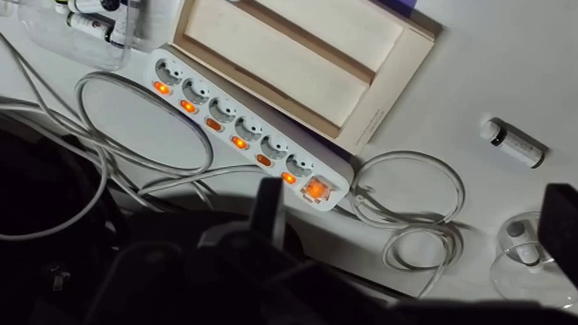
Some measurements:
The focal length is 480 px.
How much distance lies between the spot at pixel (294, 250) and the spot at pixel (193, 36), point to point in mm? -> 363 millimetres
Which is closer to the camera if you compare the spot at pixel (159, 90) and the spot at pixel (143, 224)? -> The spot at pixel (159, 90)
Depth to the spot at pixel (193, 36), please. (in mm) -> 634 millimetres
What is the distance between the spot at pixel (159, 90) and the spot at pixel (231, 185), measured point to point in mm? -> 189 millimetres
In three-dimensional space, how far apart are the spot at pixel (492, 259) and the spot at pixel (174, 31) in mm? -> 544 millimetres
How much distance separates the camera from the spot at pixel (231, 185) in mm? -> 761 millimetres
